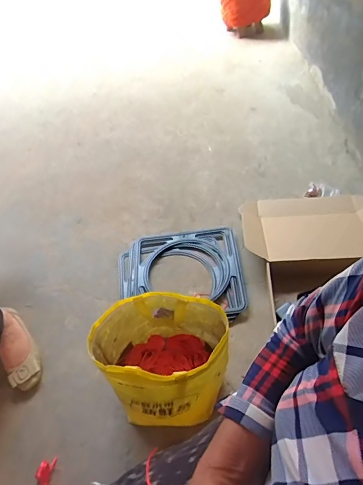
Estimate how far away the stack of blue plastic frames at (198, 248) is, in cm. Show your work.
Opposite edges: (119, 274), (243, 274)
Physical span ~ 37.2 cm
Apparent span = 243 - 119 = 124 px
Focal length ~ 370 px
Distance = focal length * physical span / apparent span = 370 * 37.2 / 124 = 111.0 cm
